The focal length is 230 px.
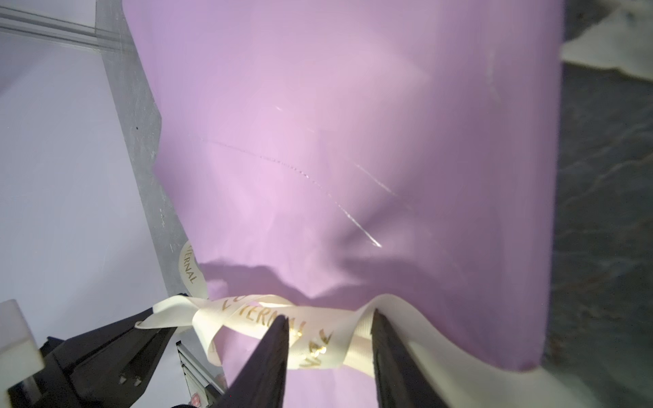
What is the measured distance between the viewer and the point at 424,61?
0.216 feet

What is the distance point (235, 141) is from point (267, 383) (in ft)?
0.314

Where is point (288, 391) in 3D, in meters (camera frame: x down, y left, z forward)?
(0.127, 0.029, 0.158)

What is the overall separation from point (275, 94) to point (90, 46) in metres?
0.762

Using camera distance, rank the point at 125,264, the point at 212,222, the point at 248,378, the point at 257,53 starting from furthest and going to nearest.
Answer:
the point at 125,264 > the point at 212,222 > the point at 257,53 > the point at 248,378

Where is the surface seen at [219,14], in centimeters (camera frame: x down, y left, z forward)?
(-6.9, 4.5, 9.2)

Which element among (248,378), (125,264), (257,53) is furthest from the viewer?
(125,264)

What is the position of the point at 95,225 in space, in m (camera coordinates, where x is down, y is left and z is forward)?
(0.060, 0.518, 0.504)

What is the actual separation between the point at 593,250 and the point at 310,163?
0.097 metres

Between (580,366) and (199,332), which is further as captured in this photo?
(199,332)

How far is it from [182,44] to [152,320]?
7.67 inches

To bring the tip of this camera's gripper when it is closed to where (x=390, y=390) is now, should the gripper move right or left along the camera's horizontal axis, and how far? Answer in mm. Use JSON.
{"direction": "right", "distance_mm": 19}

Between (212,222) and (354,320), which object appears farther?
(212,222)

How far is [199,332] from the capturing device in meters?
0.158

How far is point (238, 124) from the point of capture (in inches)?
4.33

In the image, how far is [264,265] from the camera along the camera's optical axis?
0.136 m

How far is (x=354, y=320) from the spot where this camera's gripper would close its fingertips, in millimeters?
13

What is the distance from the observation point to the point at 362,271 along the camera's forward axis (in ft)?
0.354

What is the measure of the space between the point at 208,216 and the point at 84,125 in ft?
2.013

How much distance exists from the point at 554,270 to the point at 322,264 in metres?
0.089

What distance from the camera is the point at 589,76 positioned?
6.4 centimetres

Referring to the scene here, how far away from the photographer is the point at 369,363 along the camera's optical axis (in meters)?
0.105

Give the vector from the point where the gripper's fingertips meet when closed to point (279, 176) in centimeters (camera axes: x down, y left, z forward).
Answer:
(-5.9, 2.3, 1.3)

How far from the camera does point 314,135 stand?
89 mm

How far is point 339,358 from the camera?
99 mm

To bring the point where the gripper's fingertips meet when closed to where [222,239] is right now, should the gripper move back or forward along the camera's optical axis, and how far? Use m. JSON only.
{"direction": "forward", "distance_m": 0.061}

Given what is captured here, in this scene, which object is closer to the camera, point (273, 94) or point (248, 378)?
point (248, 378)
